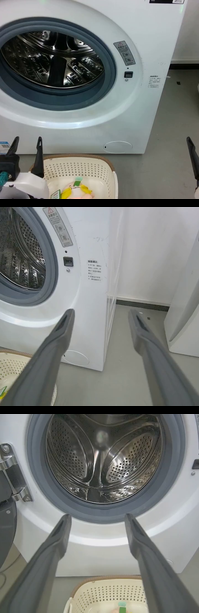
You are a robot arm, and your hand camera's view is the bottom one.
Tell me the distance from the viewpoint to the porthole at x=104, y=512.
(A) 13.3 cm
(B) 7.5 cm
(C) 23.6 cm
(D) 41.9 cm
D
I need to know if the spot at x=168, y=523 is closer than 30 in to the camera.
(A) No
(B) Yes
B
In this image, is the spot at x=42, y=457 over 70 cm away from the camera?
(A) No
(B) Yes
A
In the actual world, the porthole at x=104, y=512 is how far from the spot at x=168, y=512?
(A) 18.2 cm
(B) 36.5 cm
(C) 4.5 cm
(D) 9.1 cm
A
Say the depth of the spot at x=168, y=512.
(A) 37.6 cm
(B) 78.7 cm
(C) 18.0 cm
A
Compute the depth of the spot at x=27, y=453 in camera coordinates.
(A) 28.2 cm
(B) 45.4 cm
A
